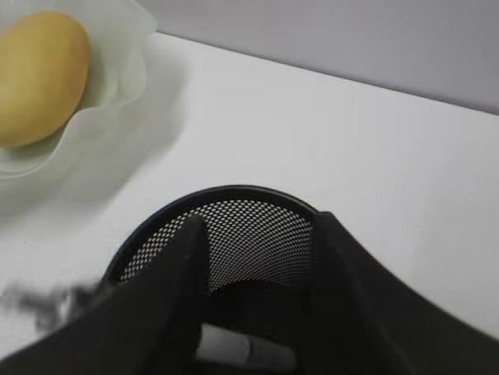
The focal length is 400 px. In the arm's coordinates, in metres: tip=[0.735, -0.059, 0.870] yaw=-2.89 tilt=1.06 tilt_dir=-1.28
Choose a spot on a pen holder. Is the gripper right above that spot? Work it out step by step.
Pen holder: pixel (247, 218)
Spot straight below the gripper: (271, 323)
Error right in the image: about -0.007 m
Error up in the image: about 0.026 m
Image right, in the arm's axes = (cos(yaw), sin(yaw)) = (cos(-2.89), sin(-2.89)) = (-0.969, -0.249)
Image up, in the arm's axes = (-sin(yaw), cos(yaw)) = (0.249, -0.969)
Move = error right * image right + error up * image up = -0.007 * (-0.969, -0.249) + 0.026 * (0.249, -0.969) = (0.013, -0.023) m
New position = tip + move = (0.735, -0.059) + (0.013, -0.023) = (0.748, -0.082) m
Distance to move = sqrt(0.013^2 + (-0.023)^2) = 0.026 m
Lined up (within 0.02 m)? 0.026 >= 0.02, so no
